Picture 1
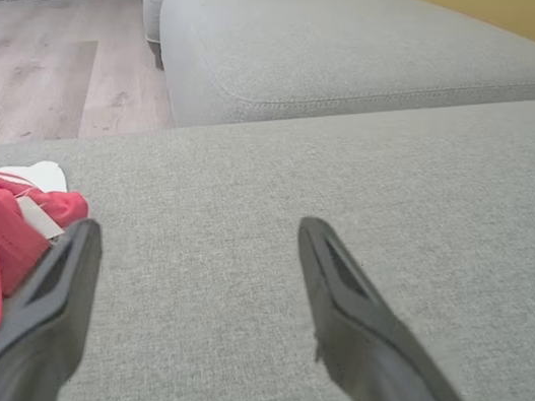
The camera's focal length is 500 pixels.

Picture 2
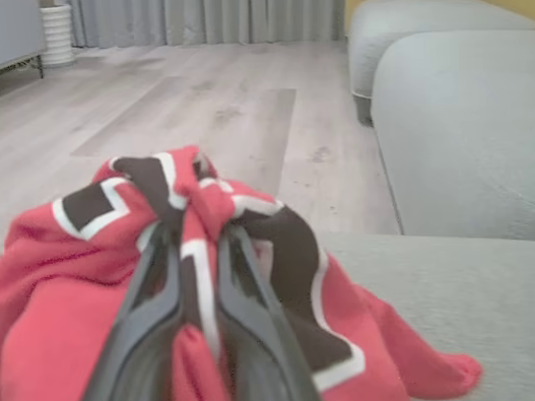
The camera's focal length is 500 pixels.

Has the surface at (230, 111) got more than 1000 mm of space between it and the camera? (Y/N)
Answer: Y
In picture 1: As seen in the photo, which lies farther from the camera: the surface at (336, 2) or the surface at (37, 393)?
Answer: the surface at (336, 2)
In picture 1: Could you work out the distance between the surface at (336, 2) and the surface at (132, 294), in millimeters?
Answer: 926 mm
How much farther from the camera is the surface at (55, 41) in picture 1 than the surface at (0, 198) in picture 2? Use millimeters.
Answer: 877 mm
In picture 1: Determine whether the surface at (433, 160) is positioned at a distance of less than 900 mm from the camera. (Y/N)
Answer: Y
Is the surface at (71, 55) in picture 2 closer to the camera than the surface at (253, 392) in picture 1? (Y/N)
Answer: N
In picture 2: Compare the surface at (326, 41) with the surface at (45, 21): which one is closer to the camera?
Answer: the surface at (45, 21)
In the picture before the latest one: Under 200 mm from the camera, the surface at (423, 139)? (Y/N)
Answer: N
